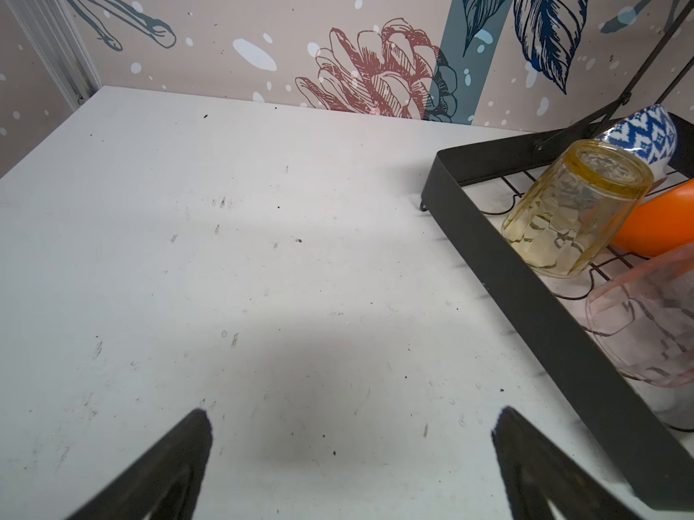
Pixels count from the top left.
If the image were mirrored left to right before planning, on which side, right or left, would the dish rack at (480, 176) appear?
left
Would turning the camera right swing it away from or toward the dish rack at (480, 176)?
toward
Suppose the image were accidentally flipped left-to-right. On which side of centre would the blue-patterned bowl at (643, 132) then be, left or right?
left
